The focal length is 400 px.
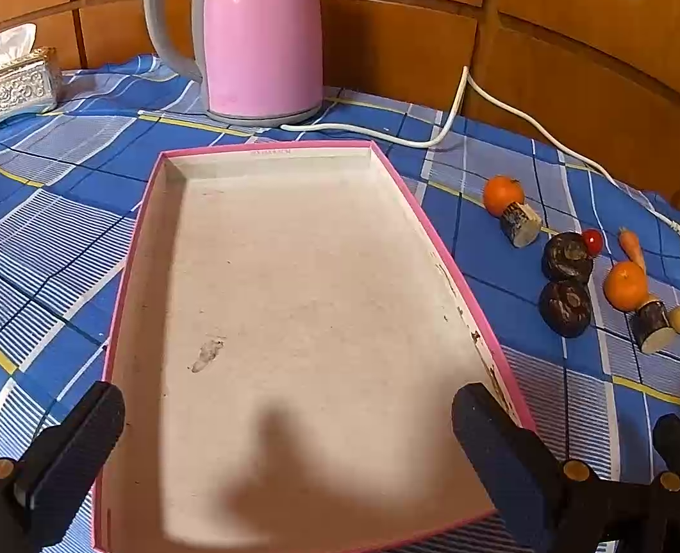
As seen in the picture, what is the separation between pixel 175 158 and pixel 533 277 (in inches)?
12.26

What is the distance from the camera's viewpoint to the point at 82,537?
12.5 centimetres

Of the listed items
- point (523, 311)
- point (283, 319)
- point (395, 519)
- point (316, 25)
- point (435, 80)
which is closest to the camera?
point (395, 519)

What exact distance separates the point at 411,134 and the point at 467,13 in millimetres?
208

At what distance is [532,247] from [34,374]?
1.254 feet

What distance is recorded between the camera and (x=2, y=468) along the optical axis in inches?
2.00

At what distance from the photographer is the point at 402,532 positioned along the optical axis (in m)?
0.146

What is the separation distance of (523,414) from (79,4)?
3.085 feet

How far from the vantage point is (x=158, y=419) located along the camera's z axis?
0.169m

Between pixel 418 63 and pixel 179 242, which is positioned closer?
pixel 179 242

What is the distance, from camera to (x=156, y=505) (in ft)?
0.456

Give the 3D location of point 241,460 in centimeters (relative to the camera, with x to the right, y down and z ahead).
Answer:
(-4.3, 8.5, 16.3)

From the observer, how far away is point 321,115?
446mm

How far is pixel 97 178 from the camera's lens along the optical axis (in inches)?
12.78

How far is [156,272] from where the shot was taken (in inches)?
9.16

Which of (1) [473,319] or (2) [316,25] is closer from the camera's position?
(1) [473,319]

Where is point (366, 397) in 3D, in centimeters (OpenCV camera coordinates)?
(1.4, 6.1, 19.5)

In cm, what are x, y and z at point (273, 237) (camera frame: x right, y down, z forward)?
(-4.7, -2.8, 27.6)

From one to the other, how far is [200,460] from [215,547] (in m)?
0.043

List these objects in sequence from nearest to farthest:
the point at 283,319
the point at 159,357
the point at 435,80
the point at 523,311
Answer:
1. the point at 159,357
2. the point at 283,319
3. the point at 523,311
4. the point at 435,80

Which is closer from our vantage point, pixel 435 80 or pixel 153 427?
pixel 153 427

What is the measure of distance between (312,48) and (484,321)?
0.339m

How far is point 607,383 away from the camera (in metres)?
0.222
